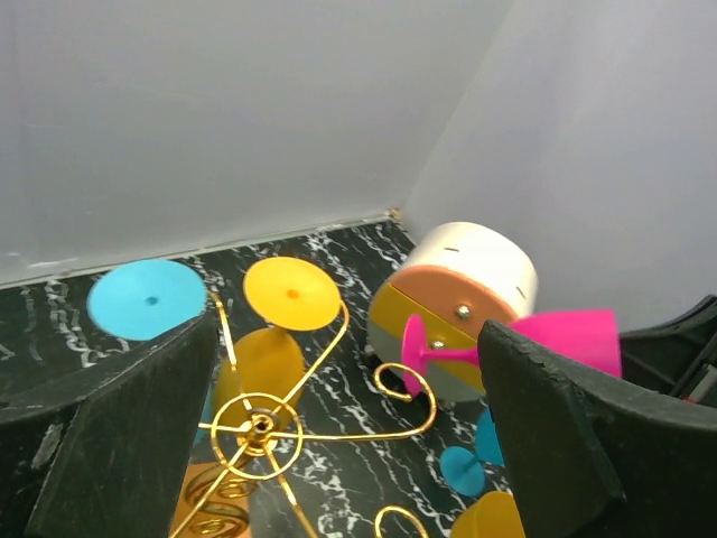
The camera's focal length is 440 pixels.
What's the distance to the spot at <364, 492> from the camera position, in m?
0.590 meters.

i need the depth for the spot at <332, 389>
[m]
About 0.689 meters from the camera.

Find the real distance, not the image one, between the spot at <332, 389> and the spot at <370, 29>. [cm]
About 58.2 centimeters.

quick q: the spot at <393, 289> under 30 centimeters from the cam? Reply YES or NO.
NO

